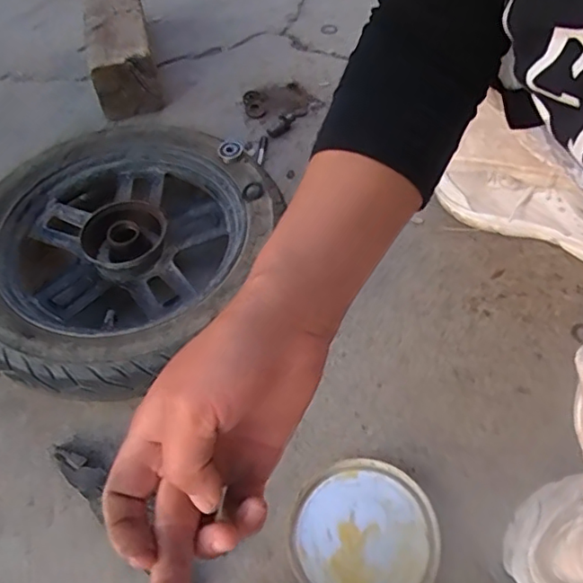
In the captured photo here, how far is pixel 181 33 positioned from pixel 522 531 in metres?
0.889

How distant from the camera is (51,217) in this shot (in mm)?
665

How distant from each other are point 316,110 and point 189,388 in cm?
65.8

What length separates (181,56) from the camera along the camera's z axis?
92.7cm

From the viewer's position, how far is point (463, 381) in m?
0.583

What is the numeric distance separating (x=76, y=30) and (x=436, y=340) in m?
0.882

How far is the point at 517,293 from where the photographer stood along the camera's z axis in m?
0.642

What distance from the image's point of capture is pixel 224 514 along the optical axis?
289 millimetres

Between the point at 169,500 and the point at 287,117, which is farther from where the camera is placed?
the point at 287,117

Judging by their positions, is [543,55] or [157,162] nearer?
[543,55]

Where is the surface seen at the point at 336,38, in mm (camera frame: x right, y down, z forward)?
(76, -426, 946)

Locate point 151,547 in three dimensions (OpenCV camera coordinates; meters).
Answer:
(-0.063, 0.114, 0.266)

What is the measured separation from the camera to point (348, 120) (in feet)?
1.174

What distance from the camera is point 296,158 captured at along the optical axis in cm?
77.7

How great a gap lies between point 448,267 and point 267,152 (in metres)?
0.299

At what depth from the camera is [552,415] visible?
556mm

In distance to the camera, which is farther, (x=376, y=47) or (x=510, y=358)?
(x=510, y=358)

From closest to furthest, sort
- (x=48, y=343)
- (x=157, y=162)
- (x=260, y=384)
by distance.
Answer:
1. (x=260, y=384)
2. (x=48, y=343)
3. (x=157, y=162)

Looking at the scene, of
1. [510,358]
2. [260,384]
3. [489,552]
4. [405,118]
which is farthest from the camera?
[510,358]

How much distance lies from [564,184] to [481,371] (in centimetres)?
20.9

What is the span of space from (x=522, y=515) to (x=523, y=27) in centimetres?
38.8

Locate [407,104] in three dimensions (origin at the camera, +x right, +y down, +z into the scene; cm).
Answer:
(7.1, -11.5, 34.7)

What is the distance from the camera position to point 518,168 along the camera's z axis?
607mm
